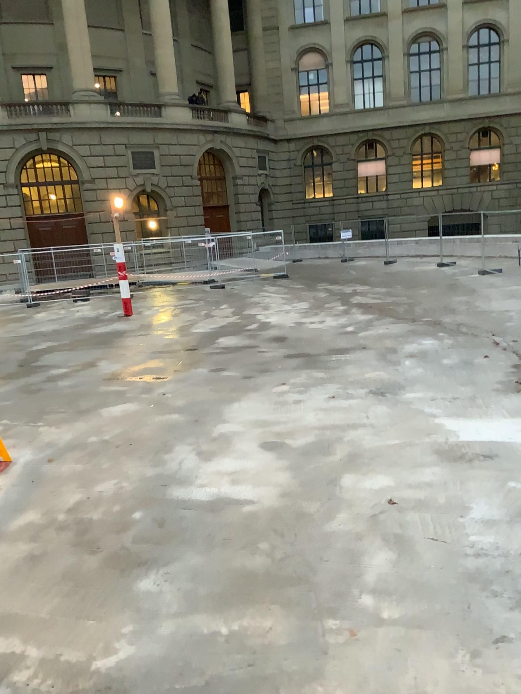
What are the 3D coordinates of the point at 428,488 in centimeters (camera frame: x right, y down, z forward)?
(129, 113, 437)

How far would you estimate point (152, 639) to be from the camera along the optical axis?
312 centimetres

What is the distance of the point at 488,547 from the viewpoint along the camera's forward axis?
3623 millimetres

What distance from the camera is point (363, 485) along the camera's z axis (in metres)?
4.50

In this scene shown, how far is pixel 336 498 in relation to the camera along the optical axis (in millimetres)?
4352

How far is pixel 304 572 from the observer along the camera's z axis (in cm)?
358

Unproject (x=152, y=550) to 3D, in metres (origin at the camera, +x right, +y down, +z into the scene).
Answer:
(-0.73, 1.44, 3.94)

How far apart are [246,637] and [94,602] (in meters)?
1.00

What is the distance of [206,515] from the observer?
4.30 meters

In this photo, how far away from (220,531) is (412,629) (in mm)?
1525

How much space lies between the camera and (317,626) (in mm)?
3121

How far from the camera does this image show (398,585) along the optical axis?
11.0 feet

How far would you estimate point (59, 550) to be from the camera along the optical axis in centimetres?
403

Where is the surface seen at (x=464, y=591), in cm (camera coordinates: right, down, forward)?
(116, 143, 327)
